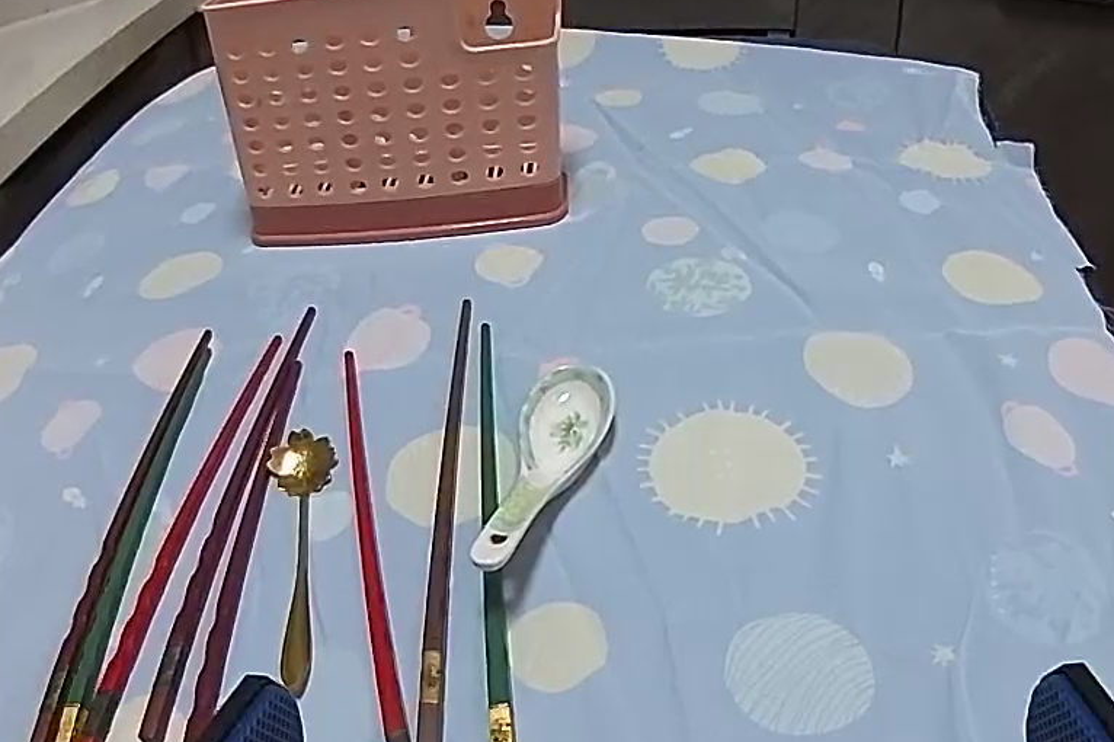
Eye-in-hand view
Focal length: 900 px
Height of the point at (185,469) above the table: 0.0 centimeters.
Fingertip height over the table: 13.4 centimeters.
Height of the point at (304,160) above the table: 5.0 centimeters.
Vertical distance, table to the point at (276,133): 6.8 centimeters.
